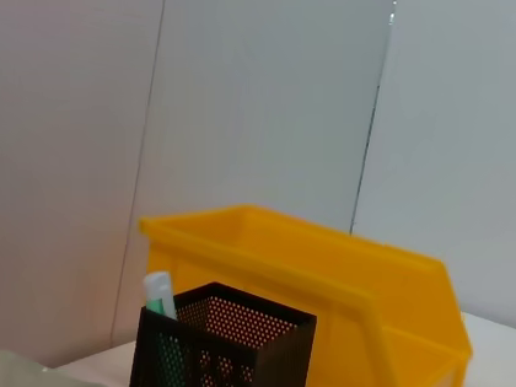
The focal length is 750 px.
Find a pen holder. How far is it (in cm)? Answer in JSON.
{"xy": [220, 371], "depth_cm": 37.2}
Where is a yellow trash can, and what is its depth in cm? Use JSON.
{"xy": [364, 310], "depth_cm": 44.6}
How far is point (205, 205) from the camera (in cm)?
68.3
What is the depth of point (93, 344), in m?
0.596
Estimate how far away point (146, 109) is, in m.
0.589
